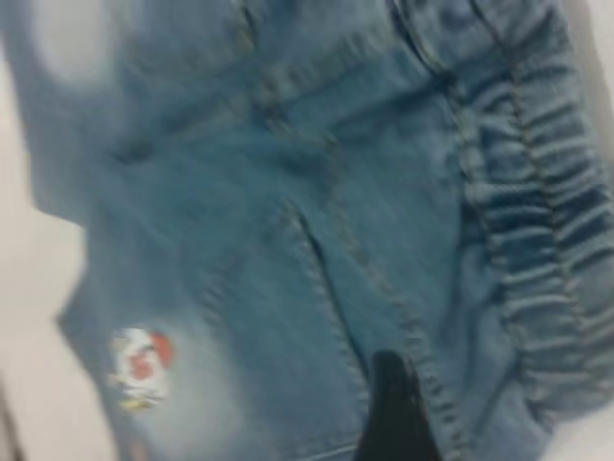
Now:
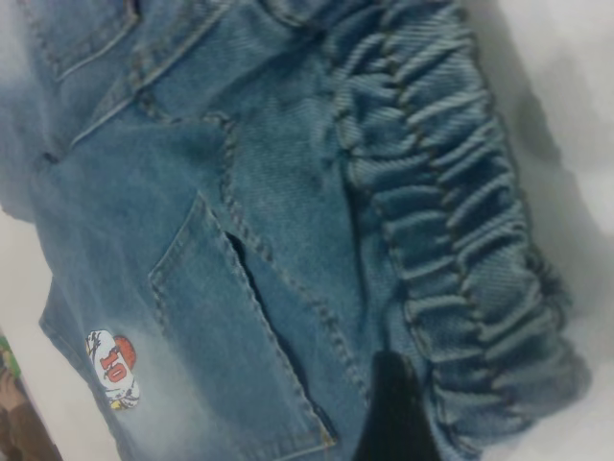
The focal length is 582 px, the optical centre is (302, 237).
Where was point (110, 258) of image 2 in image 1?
[165, 259]
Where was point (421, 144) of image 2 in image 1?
[539, 174]
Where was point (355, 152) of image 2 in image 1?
[475, 175]
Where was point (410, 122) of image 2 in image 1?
[532, 155]
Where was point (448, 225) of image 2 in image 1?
[557, 238]
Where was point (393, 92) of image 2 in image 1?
[519, 131]
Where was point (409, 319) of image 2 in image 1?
[506, 315]
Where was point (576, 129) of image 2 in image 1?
out of view
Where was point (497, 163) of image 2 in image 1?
[604, 194]
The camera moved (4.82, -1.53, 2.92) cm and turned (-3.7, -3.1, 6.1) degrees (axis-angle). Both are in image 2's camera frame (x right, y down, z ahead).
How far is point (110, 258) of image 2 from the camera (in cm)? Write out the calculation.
Match in image 1: (165, 259)
Lens distortion: small
With the camera's turn undone = (165, 259) rotated by (3.7, 3.1, -6.1) degrees = (199, 234)
Disparity in x = 199 - 110 = 89 px
Pixels from centre = 199 - 302 = -103 px
Depth = (focal length * move right - pixels from centre * move ahead) / disparity = (582 * 4.82 - (-103) * 2.92) / 89 = (2805.24 - (-300.76)) / 89 = 3106 / 89 = 34.9 cm
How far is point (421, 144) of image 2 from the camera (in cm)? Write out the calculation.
Match in image 1: (539, 174)
Lens distortion: small
With the camera's turn undone = (539, 174) rotated by (3.7, 3.1, -6.1) degrees = (569, 106)
Disparity in x = 569 - 421 = 148 px
Pixels from centre = 569 - 302 = 267 px
Depth = (focal length * move right - pixels from centre * move ahead) / disparity = (582 * 4.82 - 267 * 2.92) / 148 = (2805.24 - 779.64) / 148 = 2025.6 / 148 = 13.7 cm
